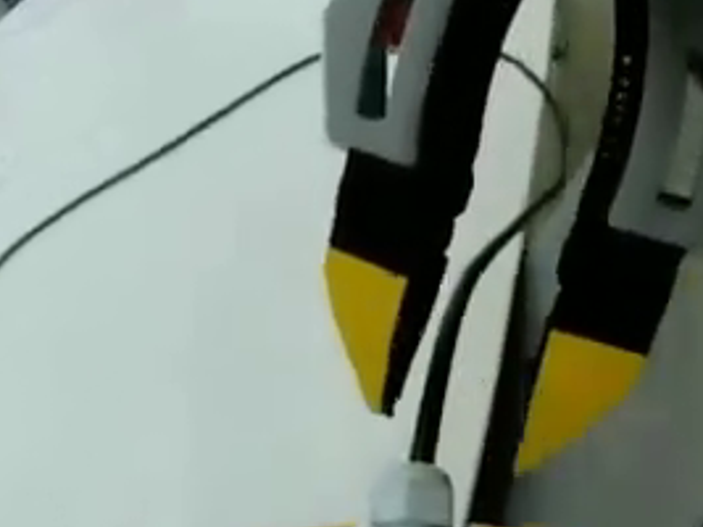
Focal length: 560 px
Question: When you look at this photo, can you tell me which of the two, the surface at (9, 415) or the surface at (27, 109), is positioned farther away from the camera that took it?
Answer: The surface at (27, 109)

Question: The surface at (64, 393) — depth? I need it in mm.
Answer: 354 millimeters

Question: Which is closer: the surface at (80, 98), the surface at (122, 206)?
Answer: The surface at (122, 206)

Question: Work out whether the surface at (641, 399) or the surface at (404, 175) is the more distant one.
Answer: The surface at (641, 399)

Question: Tell me the distance between the surface at (641, 399) and the surface at (404, 175). I need it in mm.
Answer: 233 millimeters

